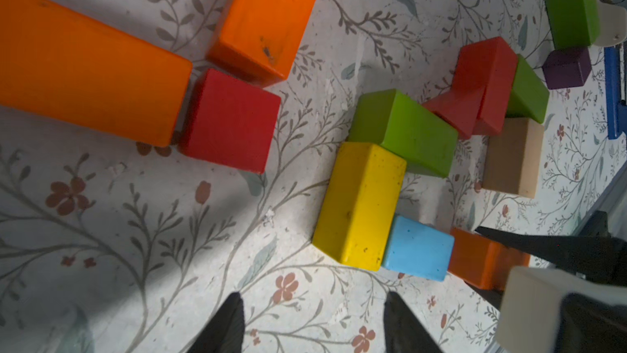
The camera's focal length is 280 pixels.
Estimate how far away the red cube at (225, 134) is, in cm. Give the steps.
True size ≈ 3.0 cm
Edge pixels: (215, 163), (246, 83)
Size in the image = sqrt((246 - 215)^2 + (163 - 83)^2) = 86 px
Distance from the camera = focal length * true size / size in the image = 280 * 3.0 / 86 = 9.8 cm
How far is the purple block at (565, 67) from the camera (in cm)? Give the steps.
True size ≈ 3.7 cm
Edge pixels: (563, 49), (569, 87)
Size in the image = sqrt((569 - 563)^2 + (87 - 49)^2) = 38 px
Distance from the camera = focal length * true size / size in the image = 280 * 3.7 / 38 = 27.3 cm
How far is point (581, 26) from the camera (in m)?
0.279
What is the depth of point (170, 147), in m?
0.117
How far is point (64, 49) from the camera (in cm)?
7.6
